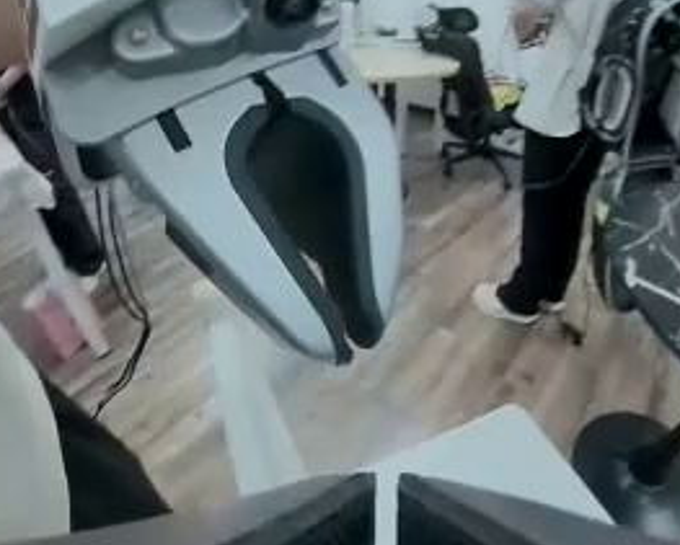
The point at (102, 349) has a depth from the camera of 130 cm.
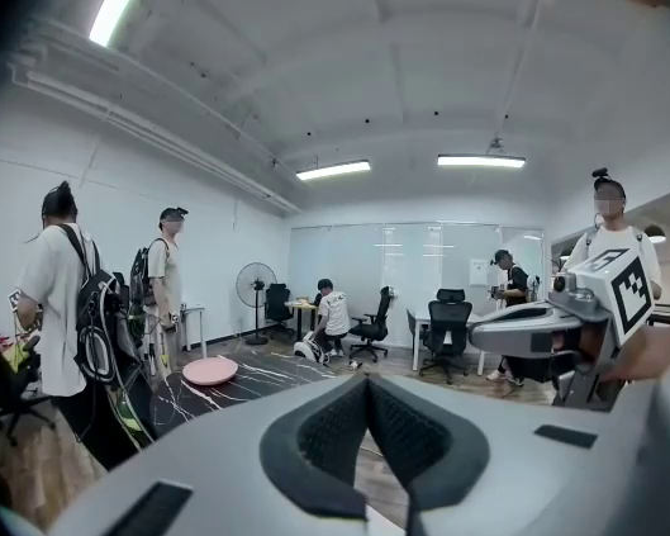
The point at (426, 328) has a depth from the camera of 229 cm.
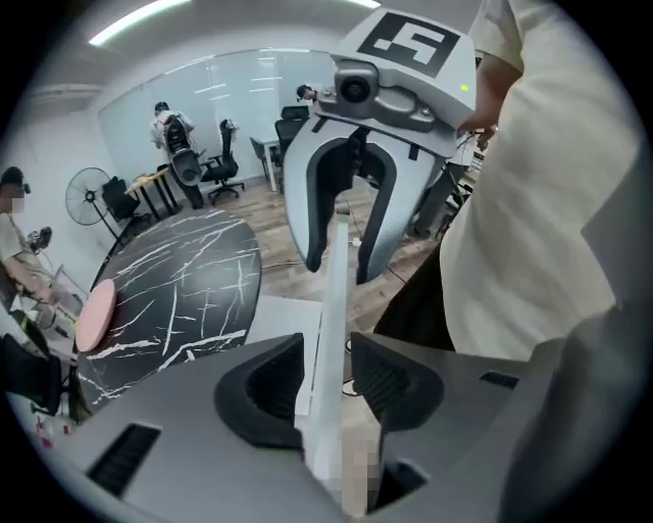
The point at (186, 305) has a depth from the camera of 26 cm.
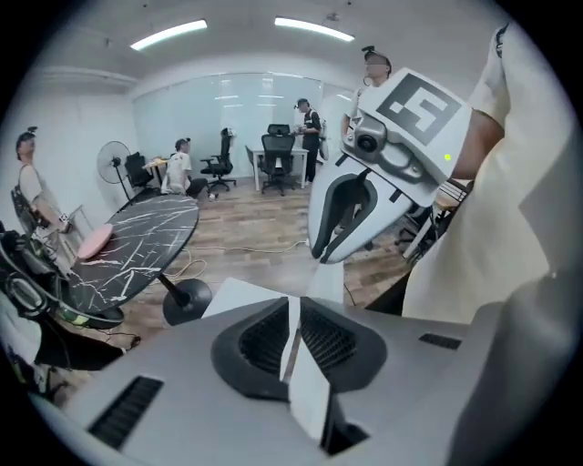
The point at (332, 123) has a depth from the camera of 284 cm.
